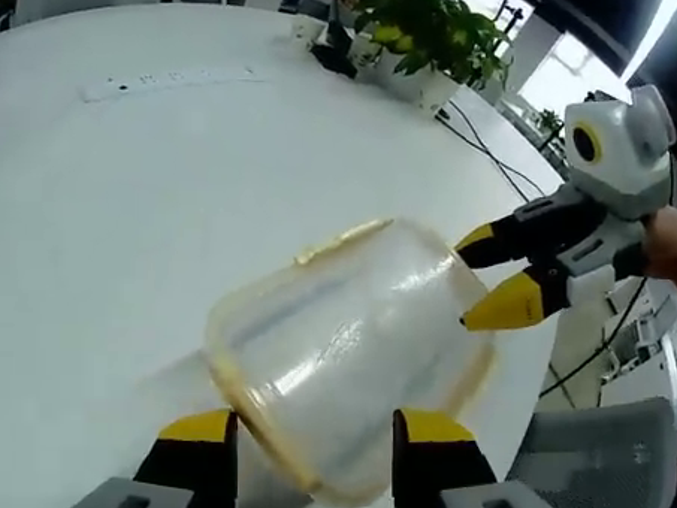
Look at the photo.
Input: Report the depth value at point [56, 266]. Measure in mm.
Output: 148 millimeters.
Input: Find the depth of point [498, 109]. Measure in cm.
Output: 272.2 centimeters.
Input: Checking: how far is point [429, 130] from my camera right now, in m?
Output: 0.600 meters.
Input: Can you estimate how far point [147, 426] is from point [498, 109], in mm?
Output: 3514 millimeters.
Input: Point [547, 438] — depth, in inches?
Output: 9.4 inches.
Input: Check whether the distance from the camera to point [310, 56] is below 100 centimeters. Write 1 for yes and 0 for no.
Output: 1
